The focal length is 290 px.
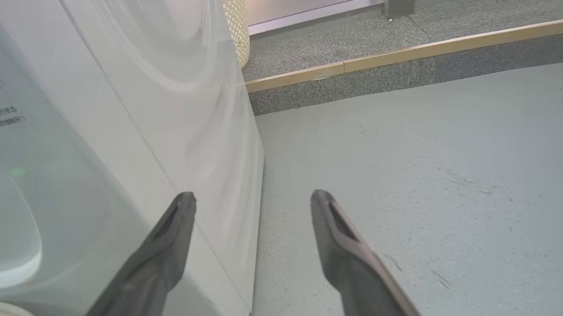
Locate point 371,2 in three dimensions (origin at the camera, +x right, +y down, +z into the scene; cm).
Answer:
(30.5, -53.4, 101.8)

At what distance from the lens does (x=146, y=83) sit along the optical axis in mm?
259

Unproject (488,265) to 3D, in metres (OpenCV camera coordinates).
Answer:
(0.341, 0.179, 0.507)

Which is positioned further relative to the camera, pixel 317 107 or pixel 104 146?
pixel 317 107

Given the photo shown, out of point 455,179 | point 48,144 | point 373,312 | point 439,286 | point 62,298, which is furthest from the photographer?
point 455,179

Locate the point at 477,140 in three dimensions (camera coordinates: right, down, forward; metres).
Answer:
(0.452, -0.041, 0.712)

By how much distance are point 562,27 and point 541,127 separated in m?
0.320

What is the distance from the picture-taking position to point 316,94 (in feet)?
3.034

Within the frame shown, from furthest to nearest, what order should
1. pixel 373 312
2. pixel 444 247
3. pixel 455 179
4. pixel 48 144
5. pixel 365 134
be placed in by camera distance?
pixel 365 134, pixel 455 179, pixel 444 247, pixel 48 144, pixel 373 312

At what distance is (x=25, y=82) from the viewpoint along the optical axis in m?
0.150

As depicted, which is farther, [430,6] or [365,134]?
[430,6]

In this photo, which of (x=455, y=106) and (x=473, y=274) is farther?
(x=455, y=106)

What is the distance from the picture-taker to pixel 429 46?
83.2 cm

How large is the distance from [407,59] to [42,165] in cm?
89.2

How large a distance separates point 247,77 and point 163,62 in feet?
2.112

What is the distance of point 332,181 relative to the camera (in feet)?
2.313

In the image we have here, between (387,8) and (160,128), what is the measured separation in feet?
3.156

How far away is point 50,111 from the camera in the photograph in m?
0.163

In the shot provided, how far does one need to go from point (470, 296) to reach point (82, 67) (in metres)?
0.591

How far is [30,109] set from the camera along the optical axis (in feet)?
0.525

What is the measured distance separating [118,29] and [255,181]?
464 mm

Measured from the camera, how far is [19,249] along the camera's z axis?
1.004 feet

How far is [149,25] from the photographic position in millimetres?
272
